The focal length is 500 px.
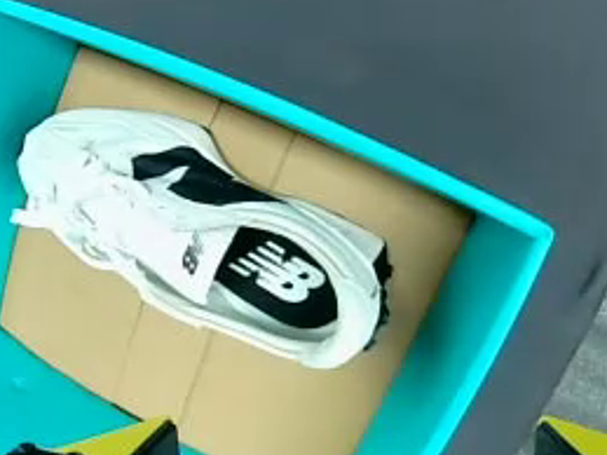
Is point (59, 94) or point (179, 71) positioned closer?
point (179, 71)

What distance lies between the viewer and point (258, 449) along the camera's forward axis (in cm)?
39.1

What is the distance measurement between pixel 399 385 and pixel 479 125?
202 mm

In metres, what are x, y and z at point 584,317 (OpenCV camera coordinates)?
(0.226, 0.073, 0.350)

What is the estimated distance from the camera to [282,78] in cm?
36.1

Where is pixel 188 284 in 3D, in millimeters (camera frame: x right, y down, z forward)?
(-66, 32, 278)

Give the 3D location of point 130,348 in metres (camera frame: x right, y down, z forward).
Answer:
(-0.150, 0.101, 0.397)

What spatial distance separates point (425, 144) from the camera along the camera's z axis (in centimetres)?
35.2

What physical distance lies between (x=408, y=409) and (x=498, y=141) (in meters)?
0.203

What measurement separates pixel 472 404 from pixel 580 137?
23.2 cm

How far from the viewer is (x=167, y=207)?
277 millimetres

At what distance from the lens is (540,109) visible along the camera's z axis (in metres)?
0.337

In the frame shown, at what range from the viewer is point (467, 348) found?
0.248m

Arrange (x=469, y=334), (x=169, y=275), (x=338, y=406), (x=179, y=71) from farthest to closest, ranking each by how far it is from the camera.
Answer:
(x=338, y=406) → (x=169, y=275) → (x=469, y=334) → (x=179, y=71)

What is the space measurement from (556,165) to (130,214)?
30.3 centimetres

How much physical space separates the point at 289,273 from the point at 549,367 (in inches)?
8.99

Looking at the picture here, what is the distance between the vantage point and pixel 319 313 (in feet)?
1.046

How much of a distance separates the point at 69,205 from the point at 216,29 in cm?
17.7

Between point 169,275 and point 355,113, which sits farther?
point 355,113

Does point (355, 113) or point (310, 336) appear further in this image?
point (355, 113)

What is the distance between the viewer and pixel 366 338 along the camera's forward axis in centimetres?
25.6

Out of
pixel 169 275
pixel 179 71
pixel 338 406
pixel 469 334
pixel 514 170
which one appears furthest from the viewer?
pixel 338 406

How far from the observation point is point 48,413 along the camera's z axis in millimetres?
351
